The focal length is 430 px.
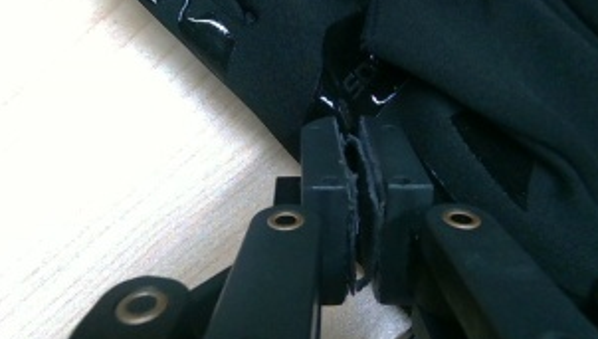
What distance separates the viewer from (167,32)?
4.66 inches

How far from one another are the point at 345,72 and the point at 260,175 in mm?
35

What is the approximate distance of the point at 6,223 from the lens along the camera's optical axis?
0.342 feet

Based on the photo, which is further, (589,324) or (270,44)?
(270,44)

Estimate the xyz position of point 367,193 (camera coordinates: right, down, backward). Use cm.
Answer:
(1.4, 0.5, -8.6)

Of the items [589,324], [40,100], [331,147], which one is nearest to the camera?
[589,324]

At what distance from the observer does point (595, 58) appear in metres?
0.119

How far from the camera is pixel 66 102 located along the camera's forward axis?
0.114 metres

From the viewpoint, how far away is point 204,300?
0.222ft

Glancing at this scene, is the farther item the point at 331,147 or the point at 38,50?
the point at 38,50

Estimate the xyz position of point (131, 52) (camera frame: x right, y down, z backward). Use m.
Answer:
(-0.046, -0.032, -0.120)

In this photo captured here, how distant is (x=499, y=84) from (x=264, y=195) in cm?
7.0

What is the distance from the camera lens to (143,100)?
0.383 ft

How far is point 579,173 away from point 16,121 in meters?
0.146

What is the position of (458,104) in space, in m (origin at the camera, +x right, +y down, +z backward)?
(0.041, -0.017, -0.108)

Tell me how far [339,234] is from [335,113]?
0.118 ft

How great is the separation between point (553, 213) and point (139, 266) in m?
0.101

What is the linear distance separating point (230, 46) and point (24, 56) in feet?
0.188

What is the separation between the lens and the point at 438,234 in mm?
70

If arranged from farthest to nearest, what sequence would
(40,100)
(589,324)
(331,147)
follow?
1. (40,100)
2. (331,147)
3. (589,324)

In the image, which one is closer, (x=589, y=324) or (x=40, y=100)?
(x=589, y=324)

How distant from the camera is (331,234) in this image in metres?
0.082

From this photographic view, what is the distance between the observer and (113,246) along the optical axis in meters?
0.106
